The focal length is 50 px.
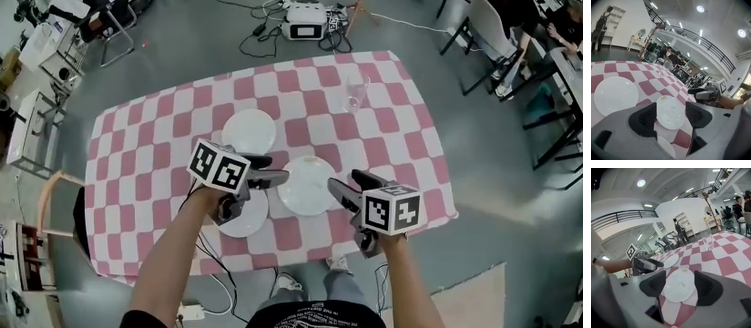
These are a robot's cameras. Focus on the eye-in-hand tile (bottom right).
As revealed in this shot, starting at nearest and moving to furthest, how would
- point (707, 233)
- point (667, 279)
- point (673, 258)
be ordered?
point (707, 233), point (667, 279), point (673, 258)

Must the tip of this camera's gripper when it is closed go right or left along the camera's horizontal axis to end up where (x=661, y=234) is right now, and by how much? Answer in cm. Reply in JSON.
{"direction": "left", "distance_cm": 72.3}

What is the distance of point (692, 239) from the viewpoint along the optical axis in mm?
2715

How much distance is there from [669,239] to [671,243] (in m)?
0.247

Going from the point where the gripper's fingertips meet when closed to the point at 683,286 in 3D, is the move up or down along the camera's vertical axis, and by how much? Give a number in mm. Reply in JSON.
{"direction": "down", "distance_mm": 99}

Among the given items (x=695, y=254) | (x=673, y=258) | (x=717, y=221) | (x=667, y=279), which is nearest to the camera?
(x=667, y=279)

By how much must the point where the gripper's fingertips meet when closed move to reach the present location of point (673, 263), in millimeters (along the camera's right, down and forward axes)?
(0, 61, 241)

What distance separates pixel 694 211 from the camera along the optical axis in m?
2.468

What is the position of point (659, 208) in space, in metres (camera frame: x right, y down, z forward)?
(-1.095, -3.320, 3.356)

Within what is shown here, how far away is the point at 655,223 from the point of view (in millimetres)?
3361

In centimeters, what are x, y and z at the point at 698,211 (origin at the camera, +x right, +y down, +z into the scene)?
(172.4, -248.4, 234.5)

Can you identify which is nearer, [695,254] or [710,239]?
[710,239]

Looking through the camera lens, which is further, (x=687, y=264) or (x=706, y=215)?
(x=706, y=215)

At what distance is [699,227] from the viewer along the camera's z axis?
9.209ft

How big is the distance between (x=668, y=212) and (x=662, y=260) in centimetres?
397.2

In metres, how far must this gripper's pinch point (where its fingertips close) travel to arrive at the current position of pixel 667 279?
0.173

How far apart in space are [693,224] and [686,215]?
82.4cm

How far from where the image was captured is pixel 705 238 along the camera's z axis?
20.2 cm

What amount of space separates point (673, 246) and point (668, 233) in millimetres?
862

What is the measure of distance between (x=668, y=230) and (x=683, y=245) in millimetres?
2109

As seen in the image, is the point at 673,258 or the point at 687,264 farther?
the point at 673,258

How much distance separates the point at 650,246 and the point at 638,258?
6.373m

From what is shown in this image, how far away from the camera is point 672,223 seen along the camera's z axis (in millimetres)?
3528

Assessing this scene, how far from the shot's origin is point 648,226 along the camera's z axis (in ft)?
12.281

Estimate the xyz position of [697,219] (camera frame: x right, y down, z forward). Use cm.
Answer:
(172.7, -196.2, 264.2)

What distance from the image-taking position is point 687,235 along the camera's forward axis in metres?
3.457

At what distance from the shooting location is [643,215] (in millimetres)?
2928
